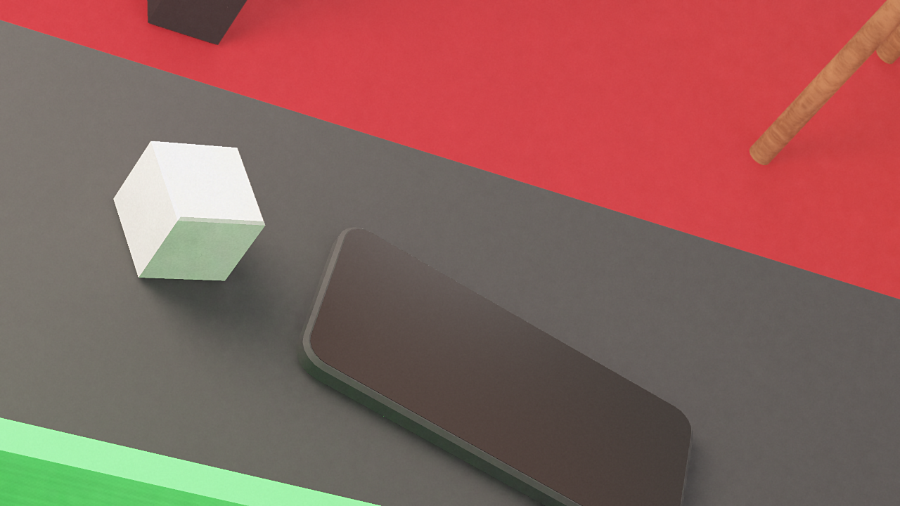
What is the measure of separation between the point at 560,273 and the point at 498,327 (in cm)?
5.9

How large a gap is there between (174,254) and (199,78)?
1.39 metres

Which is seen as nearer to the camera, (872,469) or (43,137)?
(43,137)

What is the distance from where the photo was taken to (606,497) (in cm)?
75.3

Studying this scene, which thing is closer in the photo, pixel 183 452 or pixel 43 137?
pixel 183 452

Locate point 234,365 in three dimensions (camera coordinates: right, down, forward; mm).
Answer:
(-70, 37, 714)

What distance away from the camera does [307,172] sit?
79.0cm

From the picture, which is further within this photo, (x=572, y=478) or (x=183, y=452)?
(x=572, y=478)

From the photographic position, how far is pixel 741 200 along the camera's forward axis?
2.42 metres

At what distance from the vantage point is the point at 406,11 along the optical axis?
2.32 m

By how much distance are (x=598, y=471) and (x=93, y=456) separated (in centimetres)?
28.9

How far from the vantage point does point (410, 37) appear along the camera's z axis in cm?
229.4

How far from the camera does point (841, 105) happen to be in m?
2.65

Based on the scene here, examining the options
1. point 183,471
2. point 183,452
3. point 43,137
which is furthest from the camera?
point 43,137

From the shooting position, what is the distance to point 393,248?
2.546 ft

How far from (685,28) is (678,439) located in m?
1.83

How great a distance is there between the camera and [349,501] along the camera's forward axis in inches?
21.12

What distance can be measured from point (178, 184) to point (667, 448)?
0.21m

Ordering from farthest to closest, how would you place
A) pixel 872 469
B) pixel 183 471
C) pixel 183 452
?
pixel 872 469
pixel 183 452
pixel 183 471

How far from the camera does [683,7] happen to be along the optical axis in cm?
260.7

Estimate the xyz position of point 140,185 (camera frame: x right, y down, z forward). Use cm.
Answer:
(-10.2, -2.2, 71.6)

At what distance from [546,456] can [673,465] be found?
56mm

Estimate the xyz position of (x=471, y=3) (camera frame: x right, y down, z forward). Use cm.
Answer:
(2.3, -27.4, 238.9)
